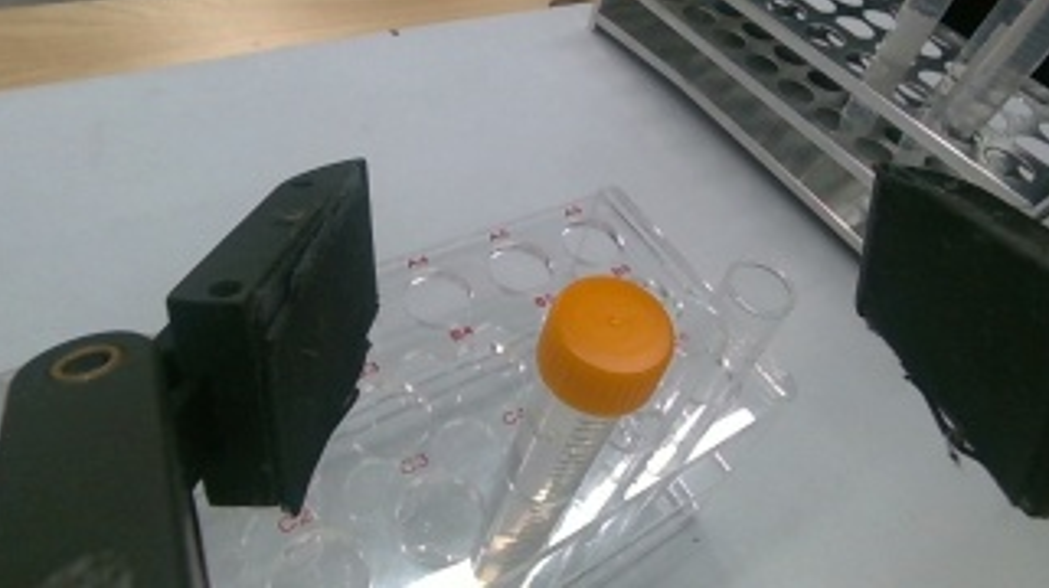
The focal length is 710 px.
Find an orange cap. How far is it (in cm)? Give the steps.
Pixel: (606, 344)
Endpoints: (575, 405), (635, 285)
Size in pixels = √((635 − 575)² + (405 − 285)²) = 134 px
True size ≈ 2.2 cm
Distance = focal length × true size / size in pixels = 710 × 2.2 / 134 = 11.7 cm
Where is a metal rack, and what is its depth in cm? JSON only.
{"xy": [756, 21], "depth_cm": 32.7}
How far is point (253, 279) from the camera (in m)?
0.066
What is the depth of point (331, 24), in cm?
41.5
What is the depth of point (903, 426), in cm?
26.0
